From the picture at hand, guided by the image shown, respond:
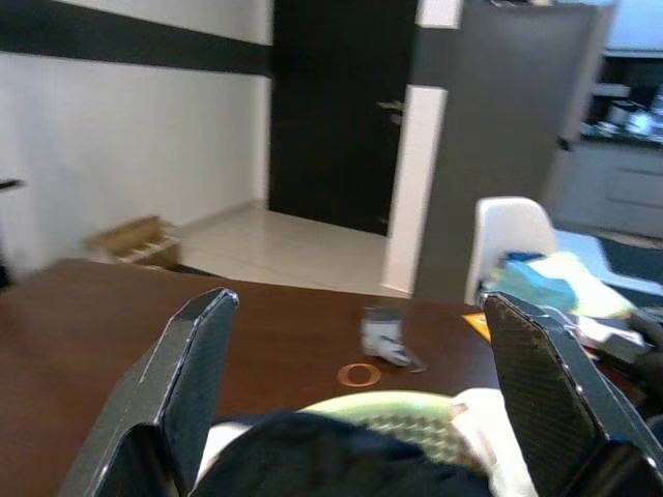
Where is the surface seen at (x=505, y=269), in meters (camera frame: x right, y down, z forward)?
(0.475, 0.068, 1.187)

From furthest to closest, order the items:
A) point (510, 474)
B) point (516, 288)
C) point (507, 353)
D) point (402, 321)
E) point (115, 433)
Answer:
point (516, 288), point (402, 321), point (510, 474), point (507, 353), point (115, 433)

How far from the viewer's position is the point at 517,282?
1.147 m

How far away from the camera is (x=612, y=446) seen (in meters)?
0.065

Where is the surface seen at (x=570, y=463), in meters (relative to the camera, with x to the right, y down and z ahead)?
(0.040, 0.037, 0.072)

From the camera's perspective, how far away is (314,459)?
0.280 metres

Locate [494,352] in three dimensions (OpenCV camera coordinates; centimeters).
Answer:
(4.0, 2.7, 10.5)

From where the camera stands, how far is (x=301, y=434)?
295 millimetres

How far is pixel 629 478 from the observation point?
64 millimetres

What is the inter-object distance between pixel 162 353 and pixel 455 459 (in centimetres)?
30.3

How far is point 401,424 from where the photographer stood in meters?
0.350

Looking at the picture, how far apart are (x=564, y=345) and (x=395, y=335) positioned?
1.728 feet

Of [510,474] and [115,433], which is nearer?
[115,433]

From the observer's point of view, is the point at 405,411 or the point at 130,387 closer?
the point at 130,387

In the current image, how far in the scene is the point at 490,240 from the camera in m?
1.266

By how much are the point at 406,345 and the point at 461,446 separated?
0.879 feet

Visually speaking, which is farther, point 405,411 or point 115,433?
point 405,411

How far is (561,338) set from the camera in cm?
8.2

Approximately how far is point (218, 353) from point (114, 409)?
0.097 ft

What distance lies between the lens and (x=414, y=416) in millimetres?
351

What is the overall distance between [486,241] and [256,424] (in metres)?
1.087

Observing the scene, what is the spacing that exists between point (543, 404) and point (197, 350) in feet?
0.221

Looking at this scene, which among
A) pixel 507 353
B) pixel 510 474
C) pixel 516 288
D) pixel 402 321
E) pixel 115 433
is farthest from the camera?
pixel 516 288
